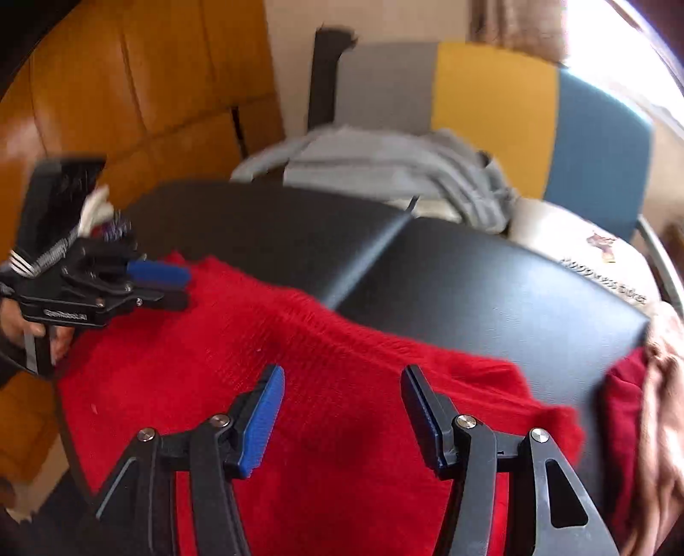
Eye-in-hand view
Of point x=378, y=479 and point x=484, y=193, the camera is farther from point x=484, y=193.
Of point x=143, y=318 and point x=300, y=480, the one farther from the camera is point x=143, y=318.
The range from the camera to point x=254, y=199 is 41.1 centimetres.
